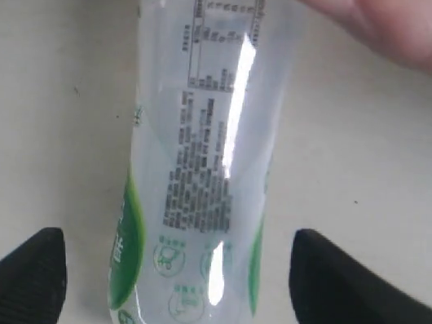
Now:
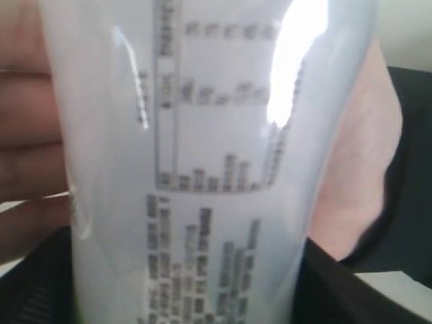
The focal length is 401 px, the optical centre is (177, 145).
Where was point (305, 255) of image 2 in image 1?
on the gripper
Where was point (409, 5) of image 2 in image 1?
out of view
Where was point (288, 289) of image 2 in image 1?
moved
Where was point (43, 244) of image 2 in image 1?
on the gripper
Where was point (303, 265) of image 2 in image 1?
on the gripper
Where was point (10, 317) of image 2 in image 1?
on the gripper
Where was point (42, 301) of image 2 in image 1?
on the gripper
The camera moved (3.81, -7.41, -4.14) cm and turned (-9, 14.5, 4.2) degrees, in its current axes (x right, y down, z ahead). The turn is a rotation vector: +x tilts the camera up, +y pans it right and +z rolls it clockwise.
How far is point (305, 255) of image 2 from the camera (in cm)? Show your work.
Match in image 1: it moves with the camera, so can't triangulate
Estimated depth ≈ 9.9 cm
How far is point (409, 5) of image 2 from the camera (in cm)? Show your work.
Match in image 1: out of view, so can't triangulate
Estimated depth ≈ 23.3 cm
